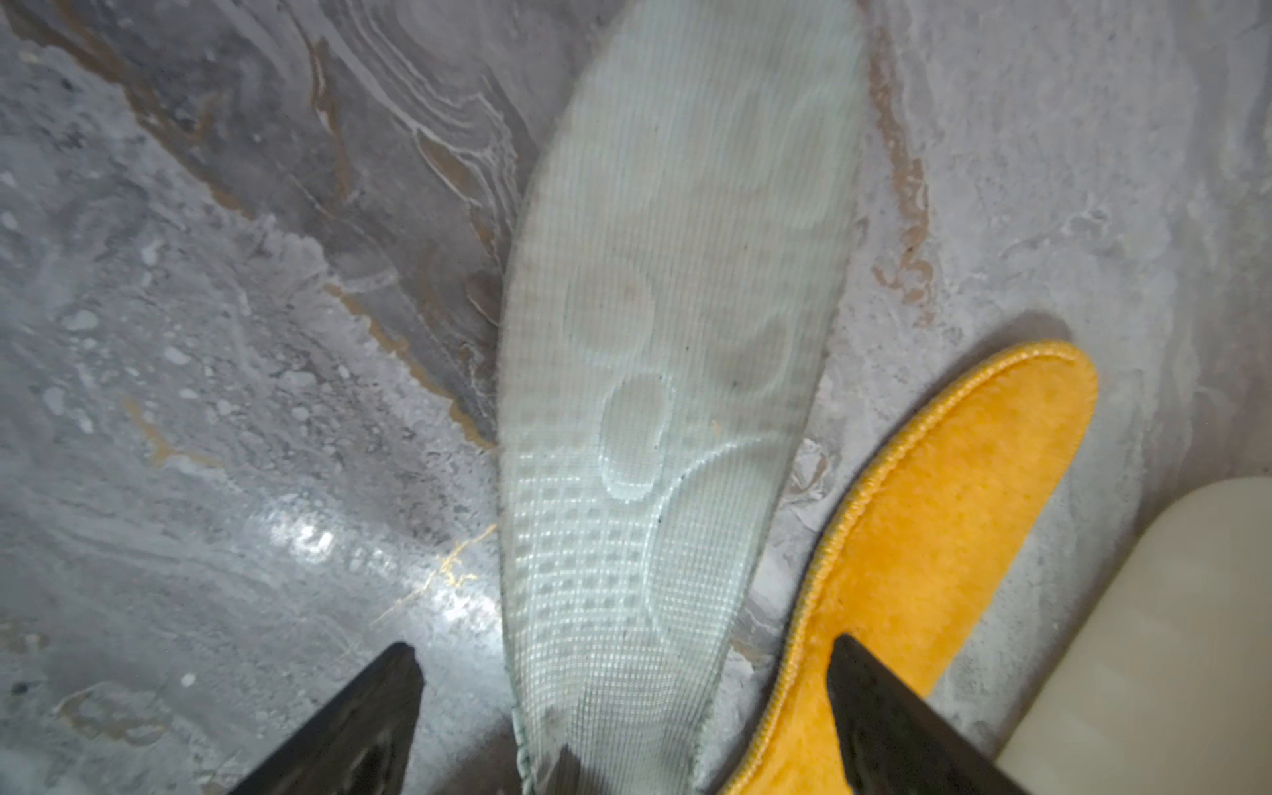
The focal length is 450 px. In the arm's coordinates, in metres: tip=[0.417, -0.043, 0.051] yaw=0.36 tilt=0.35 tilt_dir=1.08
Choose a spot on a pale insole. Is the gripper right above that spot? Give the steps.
Pale insole: at (661, 385)
Spot straight below the gripper: (596, 574)
Error right in the picture ≈ 0.018 m
Error up in the picture ≈ 0.049 m
Picture right, in the arm's axes = (cos(yaw), sin(yaw)) = (cos(0.36), sin(0.36)) = (0.936, 0.352)
Picture up, in the arm's axes = (-sin(yaw), cos(yaw)) = (-0.352, 0.936)
Move = error right × picture right + error up × picture up = 0.018 × (0.936, 0.352) + 0.049 × (-0.352, 0.936) = (0.000, 0.052) m
Goal = tip + move = (0.417, -0.043) + (0.000, 0.052) = (0.417, 0.009) m
Length of the move = √(0.000² + 0.052²) = 0.052 m
Lined up (within 0.02 m)? 0.052 ≥ 0.02, so no
